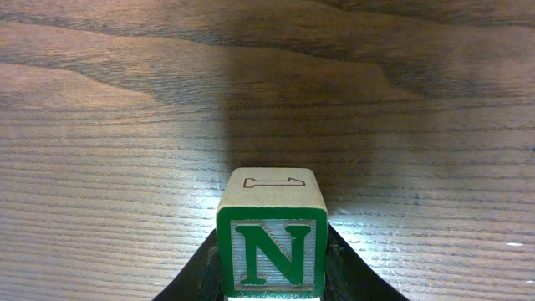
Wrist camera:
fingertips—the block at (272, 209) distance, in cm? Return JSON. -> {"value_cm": 2.7}
